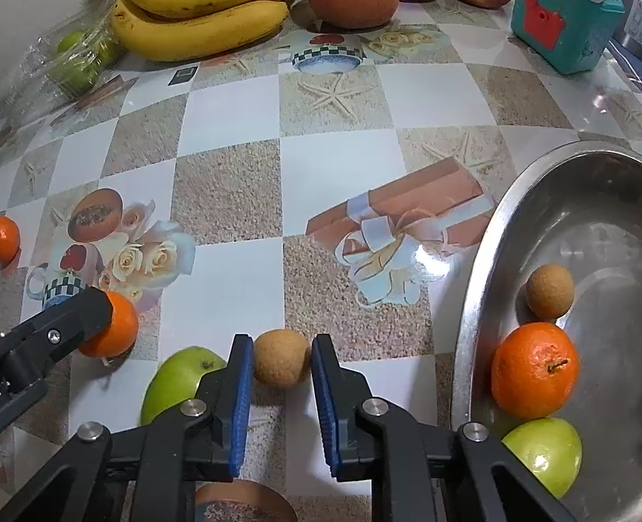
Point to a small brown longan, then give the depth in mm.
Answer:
[281, 357], 124 mm

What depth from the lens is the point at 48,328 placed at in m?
0.085

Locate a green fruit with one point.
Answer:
(545, 454)

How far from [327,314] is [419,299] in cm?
4.2

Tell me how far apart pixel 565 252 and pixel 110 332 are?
228 millimetres

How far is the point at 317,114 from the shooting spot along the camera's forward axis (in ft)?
0.613

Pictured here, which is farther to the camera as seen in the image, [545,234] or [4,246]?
[4,246]

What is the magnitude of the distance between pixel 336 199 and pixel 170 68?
202 mm

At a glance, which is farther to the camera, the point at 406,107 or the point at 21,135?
the point at 21,135

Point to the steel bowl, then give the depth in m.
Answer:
(488, 232), 0.120 m

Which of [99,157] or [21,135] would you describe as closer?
[99,157]

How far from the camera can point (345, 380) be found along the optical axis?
0.097 metres

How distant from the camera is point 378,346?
142mm

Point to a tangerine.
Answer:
(534,370)

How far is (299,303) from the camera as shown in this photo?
15.2cm

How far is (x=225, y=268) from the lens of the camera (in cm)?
16.2

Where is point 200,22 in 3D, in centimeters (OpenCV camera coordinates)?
(-8.8, -18.9, 20.3)

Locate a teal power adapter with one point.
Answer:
[561,16]

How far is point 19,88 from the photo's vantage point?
0.208 meters

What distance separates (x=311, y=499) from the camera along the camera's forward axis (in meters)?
0.121

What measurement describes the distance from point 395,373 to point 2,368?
0.144m

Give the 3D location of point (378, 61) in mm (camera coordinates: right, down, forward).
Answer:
(44, -137, 200)
